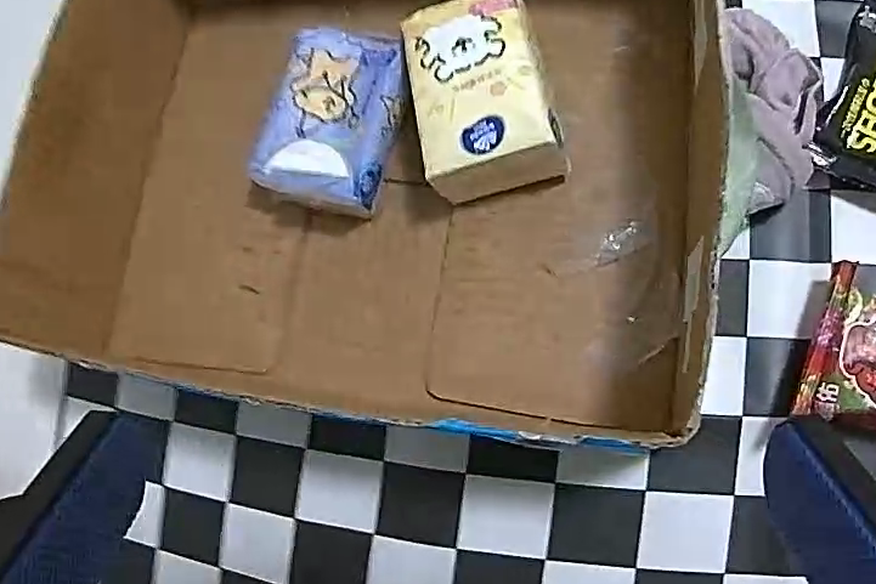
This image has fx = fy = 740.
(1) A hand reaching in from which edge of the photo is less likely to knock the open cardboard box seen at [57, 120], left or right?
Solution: Right
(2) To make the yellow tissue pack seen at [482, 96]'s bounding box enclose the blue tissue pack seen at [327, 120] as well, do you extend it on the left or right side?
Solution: Left
